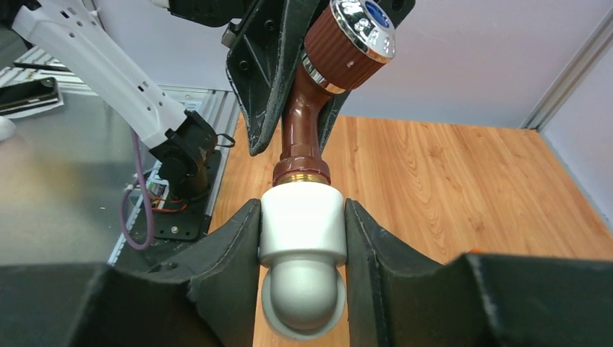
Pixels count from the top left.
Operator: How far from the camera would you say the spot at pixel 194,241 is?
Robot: 47.9 centimetres
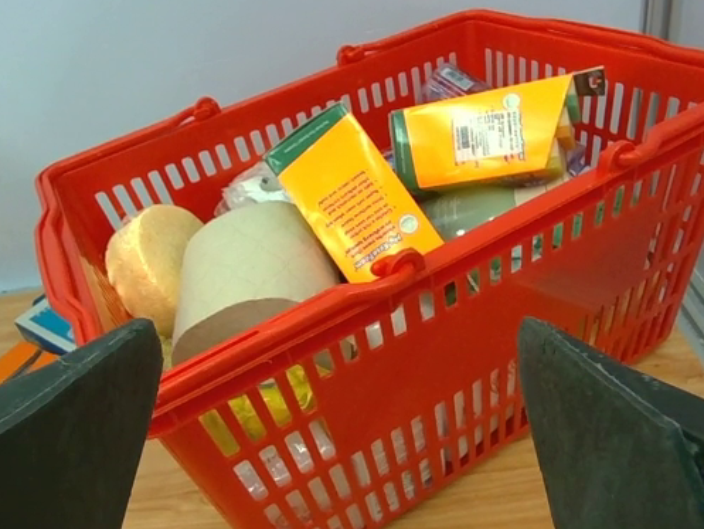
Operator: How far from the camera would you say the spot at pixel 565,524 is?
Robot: 12.0 centimetres
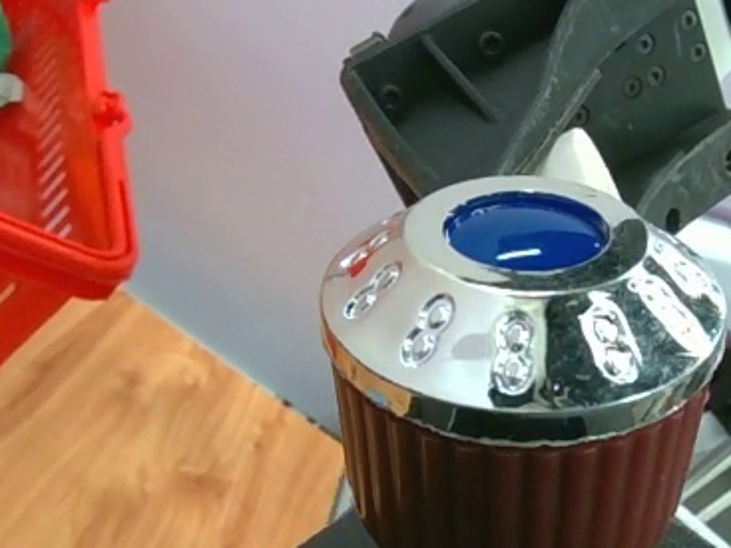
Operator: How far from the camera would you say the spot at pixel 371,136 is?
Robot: 21.7 centimetres
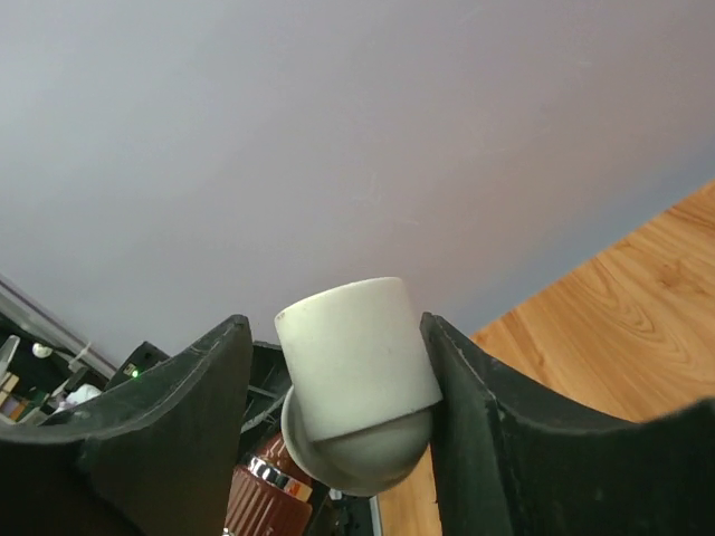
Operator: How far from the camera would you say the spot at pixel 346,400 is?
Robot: 10.8 centimetres
